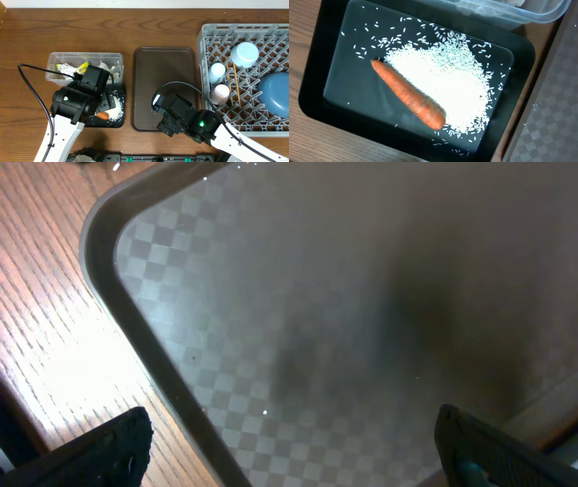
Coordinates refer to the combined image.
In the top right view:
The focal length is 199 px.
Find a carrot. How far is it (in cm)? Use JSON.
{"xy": [407, 95], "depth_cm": 27.1}
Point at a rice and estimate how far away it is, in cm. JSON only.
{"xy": [453, 72], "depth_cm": 27.9}
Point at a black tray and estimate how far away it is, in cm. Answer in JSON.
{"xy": [344, 86], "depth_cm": 29.9}
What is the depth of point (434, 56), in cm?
27.8
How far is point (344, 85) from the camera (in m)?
0.298
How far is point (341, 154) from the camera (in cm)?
31.6
